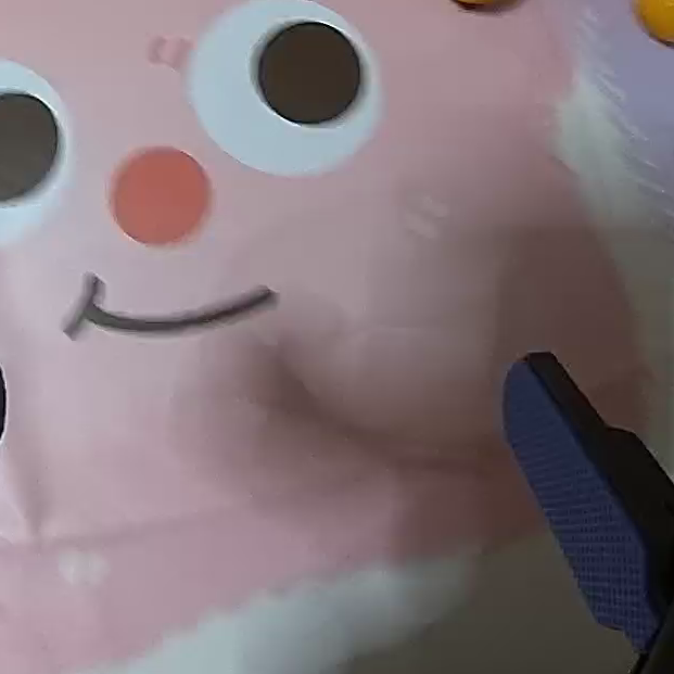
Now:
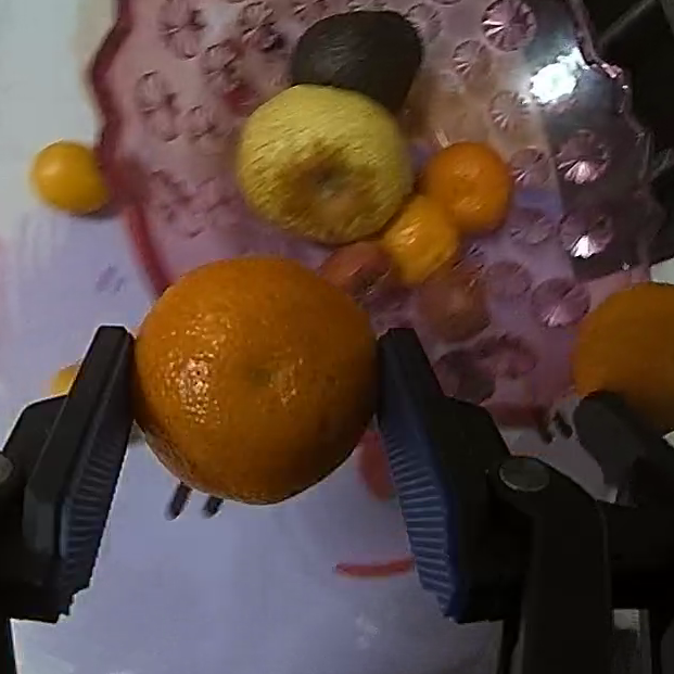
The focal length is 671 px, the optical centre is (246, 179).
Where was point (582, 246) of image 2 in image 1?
out of view
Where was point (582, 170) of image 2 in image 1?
out of view
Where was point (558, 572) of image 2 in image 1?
on the gripper
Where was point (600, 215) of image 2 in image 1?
out of view
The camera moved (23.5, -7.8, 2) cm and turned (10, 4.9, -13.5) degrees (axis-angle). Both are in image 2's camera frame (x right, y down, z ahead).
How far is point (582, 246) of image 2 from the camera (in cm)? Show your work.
Match in image 1: out of view, so can't triangulate
Depth by eye ≈ 29.9 cm
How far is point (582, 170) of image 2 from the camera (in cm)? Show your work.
Match in image 1: out of view, so can't triangulate
Depth by eye ≈ 31.9 cm
